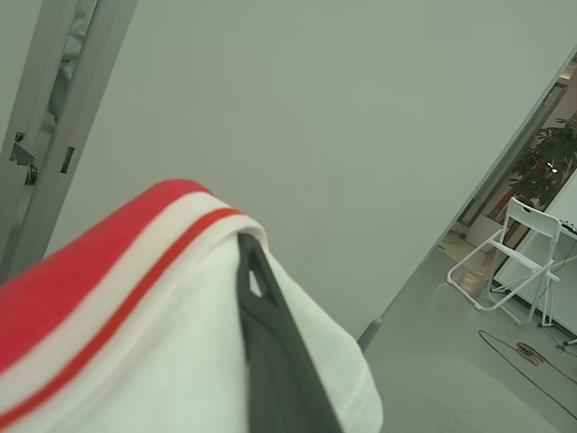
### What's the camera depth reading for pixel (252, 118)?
Close to 22.9 in.

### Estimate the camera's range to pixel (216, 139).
Depth: 22.1 in.

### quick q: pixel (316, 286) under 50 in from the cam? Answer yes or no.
yes

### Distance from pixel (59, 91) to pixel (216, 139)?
Best guess: 8.6 in.

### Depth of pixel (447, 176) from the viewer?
39.8 in, roughly.

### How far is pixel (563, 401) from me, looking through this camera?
About 91.6 in from the camera.

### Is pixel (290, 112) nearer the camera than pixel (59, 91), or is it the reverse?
Pixel (59, 91) is nearer the lens.

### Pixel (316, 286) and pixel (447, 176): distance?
About 15.9 in apart.

